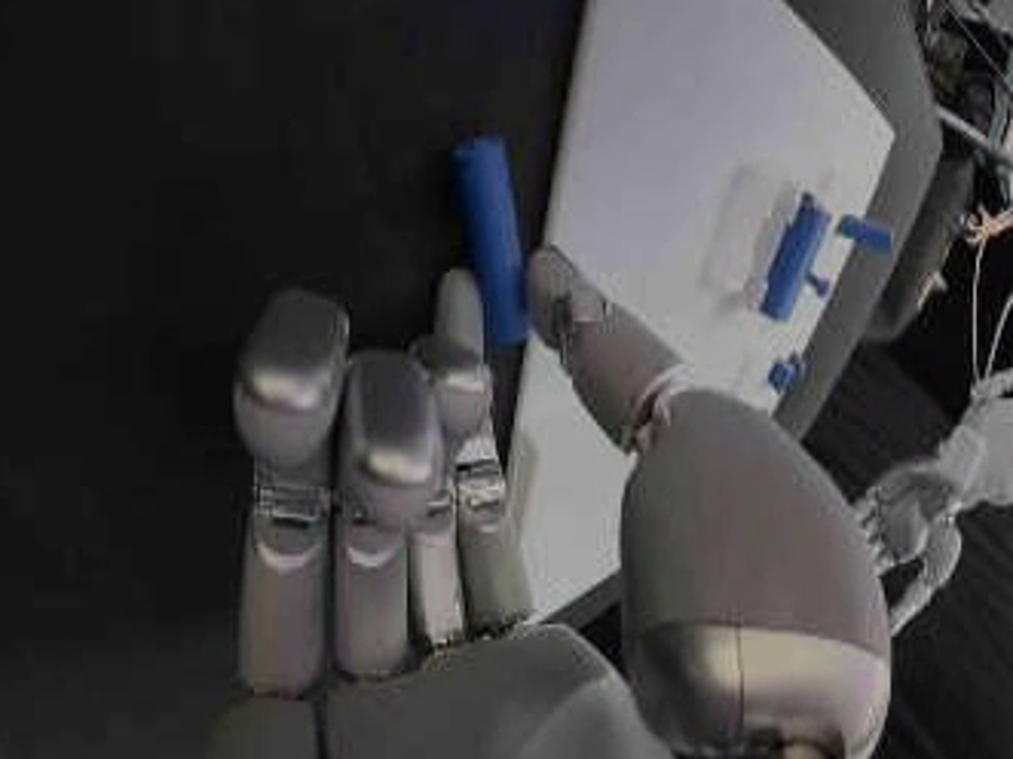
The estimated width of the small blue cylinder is 16 mm.
